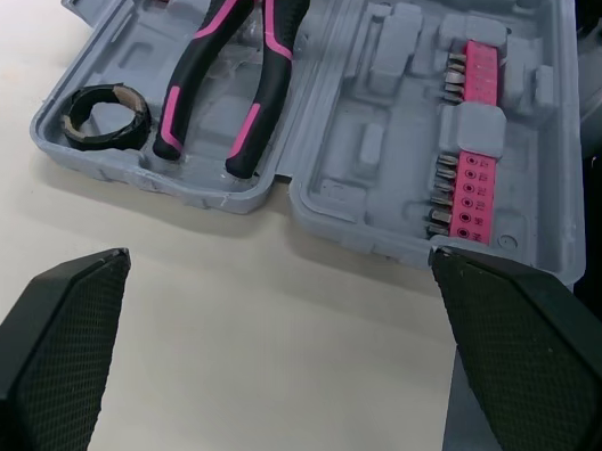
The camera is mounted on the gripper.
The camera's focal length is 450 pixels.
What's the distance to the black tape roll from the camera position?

8.8 inches

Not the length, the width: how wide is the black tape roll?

1.8 inches

